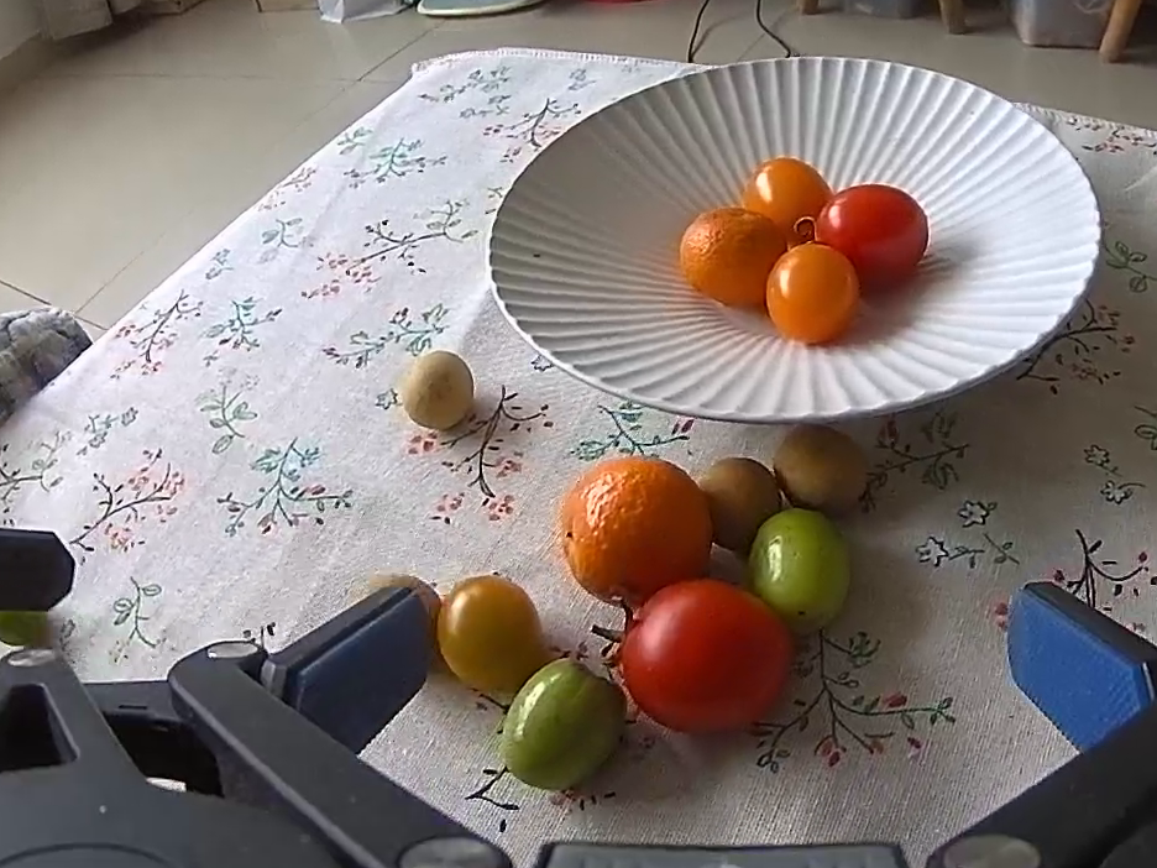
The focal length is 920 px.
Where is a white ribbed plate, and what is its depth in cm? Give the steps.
Pixel: (591, 221)
Endpoints: (488, 239), (1098, 239)
Size in pixels = 1098 - 488 = 610 px
True size ~ 20.5 cm
Depth = focal length * true size / size in pixels = 920 * 20.5 / 610 = 30.9 cm
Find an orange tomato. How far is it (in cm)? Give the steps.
Pixel: (811, 289)
Endpoints: (789, 338), (833, 249)
Size in pixels = sqrt((833 - 789)**2 + (338 - 249)**2) = 99 px
True size ~ 3.2 cm
Depth = focal length * true size / size in pixels = 920 * 3.2 / 99 = 29.7 cm
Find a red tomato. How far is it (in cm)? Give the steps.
Pixel: (708, 658)
Endpoints: (639, 616), (774, 704)
Size in pixels = sqrt((774 - 639)**2 + (704 - 616)**2) = 161 px
True size ~ 3.8 cm
Depth = focal length * true size / size in pixels = 920 * 3.8 / 161 = 21.7 cm
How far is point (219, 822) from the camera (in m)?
0.053
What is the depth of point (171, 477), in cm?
30.3
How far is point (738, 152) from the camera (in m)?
0.368
